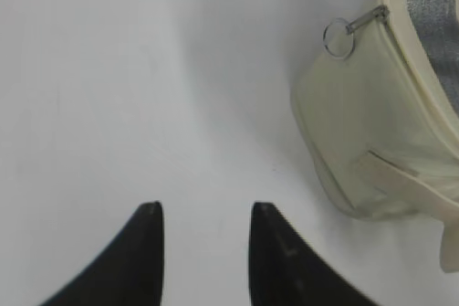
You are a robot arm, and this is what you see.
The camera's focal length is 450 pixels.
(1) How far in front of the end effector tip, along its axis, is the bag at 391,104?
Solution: 6.5in
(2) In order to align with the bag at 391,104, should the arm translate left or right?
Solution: Right
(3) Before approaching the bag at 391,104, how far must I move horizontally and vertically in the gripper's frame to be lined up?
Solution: Right: 4.6in and down: 0.8in
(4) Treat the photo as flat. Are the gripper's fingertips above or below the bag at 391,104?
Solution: Below
